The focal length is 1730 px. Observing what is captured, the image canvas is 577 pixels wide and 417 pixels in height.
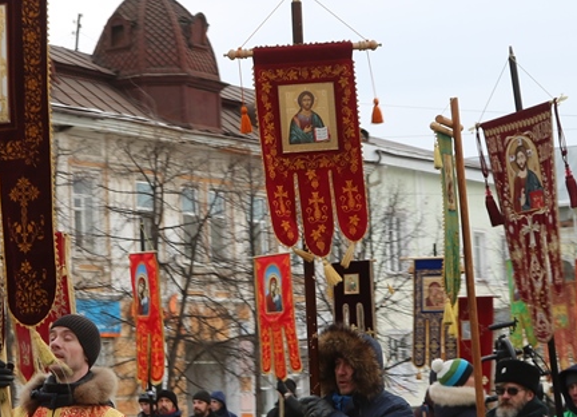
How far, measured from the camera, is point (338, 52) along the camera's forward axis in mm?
12166

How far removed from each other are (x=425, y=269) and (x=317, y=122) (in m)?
17.8

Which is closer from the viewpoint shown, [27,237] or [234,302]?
[27,237]

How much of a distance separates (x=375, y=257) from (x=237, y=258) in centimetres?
386

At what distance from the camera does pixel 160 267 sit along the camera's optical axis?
1375 inches

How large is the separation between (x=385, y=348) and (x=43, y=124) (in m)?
39.3

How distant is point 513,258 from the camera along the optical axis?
15.4m

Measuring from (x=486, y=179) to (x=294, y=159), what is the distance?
11.0ft

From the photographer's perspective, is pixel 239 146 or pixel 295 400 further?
pixel 239 146

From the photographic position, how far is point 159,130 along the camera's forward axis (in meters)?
41.7

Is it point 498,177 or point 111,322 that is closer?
point 498,177

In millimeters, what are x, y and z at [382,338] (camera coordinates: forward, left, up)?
(46517, -2525, -3495)

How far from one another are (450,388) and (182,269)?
852 inches

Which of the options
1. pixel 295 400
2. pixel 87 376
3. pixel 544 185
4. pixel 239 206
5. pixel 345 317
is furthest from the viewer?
pixel 239 206

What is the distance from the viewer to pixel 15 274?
8420mm

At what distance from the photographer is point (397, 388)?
160ft

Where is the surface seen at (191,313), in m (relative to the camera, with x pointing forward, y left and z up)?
(36.66, 2.05, -2.22)

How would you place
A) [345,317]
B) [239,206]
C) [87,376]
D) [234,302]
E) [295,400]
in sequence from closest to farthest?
[87,376]
[295,400]
[345,317]
[239,206]
[234,302]

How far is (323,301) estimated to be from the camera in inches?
1545

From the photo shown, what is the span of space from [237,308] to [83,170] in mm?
5054

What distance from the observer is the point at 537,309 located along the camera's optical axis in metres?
15.3

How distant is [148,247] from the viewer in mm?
35813

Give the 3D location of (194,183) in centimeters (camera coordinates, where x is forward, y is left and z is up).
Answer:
(3760, 204, 54)
